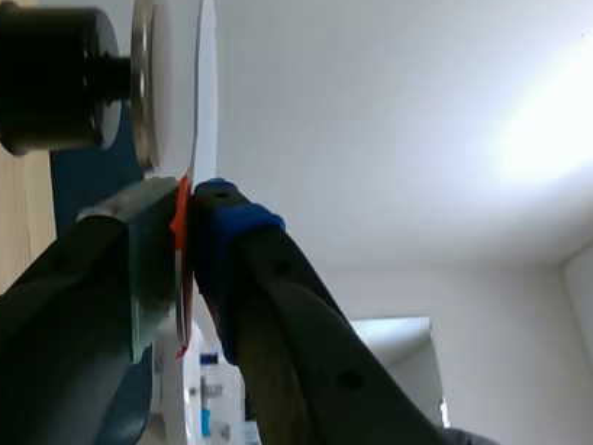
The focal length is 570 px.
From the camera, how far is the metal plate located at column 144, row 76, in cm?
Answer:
12.2 centimeters.
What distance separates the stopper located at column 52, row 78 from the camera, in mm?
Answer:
124 millimeters.
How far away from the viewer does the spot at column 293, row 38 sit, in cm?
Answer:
147.0 centimeters.
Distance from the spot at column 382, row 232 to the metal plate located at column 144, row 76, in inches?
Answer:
99.6 inches.
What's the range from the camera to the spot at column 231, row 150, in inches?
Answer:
76.1 inches.
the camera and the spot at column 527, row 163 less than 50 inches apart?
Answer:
No.
